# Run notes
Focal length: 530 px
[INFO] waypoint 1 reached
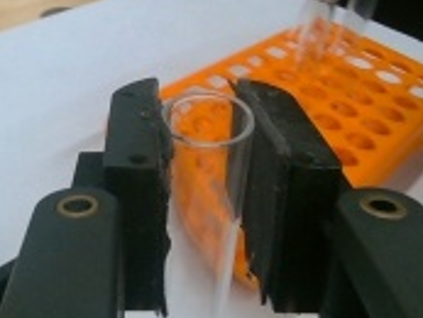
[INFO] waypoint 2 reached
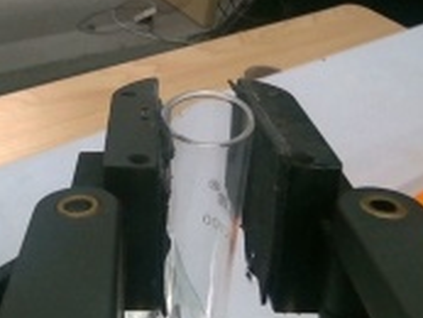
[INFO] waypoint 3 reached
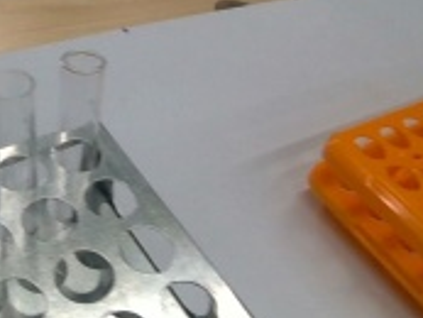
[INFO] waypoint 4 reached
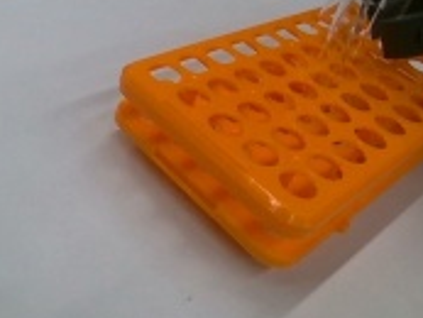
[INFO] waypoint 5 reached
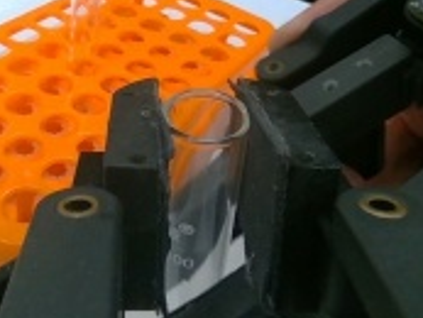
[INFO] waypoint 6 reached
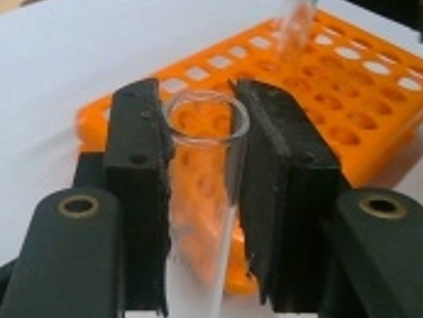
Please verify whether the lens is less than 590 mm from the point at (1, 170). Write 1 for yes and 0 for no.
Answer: 1
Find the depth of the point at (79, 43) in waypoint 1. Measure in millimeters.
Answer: ~437 mm.
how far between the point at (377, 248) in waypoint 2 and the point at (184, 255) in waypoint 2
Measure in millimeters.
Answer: ~37 mm.
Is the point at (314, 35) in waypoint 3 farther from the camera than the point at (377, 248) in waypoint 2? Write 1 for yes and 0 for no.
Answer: 1
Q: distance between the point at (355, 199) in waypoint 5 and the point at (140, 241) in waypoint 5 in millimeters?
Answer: ~32 mm.
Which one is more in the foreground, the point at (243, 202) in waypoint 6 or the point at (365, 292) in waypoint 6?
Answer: The point at (365, 292) in waypoint 6.
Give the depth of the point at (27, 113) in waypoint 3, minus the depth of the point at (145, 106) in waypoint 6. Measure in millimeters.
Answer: 64 mm.
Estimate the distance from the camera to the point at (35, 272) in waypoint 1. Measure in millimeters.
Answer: ~60 mm.
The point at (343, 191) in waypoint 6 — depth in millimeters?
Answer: ~83 mm.
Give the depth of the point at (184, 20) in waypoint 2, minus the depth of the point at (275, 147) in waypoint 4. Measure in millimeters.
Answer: 1779 mm.
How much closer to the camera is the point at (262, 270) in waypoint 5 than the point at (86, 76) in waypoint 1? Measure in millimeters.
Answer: 312 mm.
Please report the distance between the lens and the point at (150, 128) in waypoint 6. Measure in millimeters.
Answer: ~91 mm.
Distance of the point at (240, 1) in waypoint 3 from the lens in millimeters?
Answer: ~527 mm.
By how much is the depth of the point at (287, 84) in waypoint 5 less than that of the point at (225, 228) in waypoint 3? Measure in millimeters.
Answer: 148 mm.
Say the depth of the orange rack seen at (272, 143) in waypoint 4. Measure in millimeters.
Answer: ~260 mm.
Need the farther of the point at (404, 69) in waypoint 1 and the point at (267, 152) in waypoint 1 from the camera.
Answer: The point at (404, 69) in waypoint 1.
